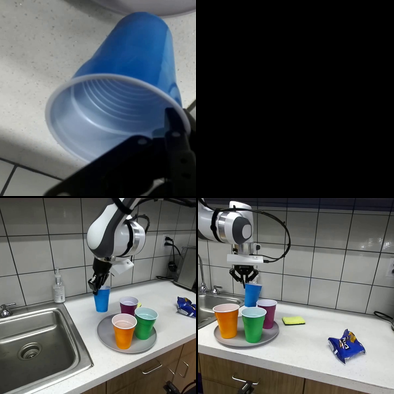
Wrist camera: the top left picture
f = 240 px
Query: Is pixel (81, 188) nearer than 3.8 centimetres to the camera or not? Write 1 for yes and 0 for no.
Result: 0
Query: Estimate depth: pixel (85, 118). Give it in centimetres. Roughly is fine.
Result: Approximately 19 centimetres.
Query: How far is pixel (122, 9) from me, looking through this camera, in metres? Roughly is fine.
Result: Pixel (122, 9) sits about 0.27 metres away.
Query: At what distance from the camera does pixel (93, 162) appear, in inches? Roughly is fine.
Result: 4 inches or so.
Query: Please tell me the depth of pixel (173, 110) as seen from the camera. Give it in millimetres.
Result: About 144 millimetres from the camera.
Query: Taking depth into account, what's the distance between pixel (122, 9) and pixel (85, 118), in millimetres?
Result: ~143 millimetres
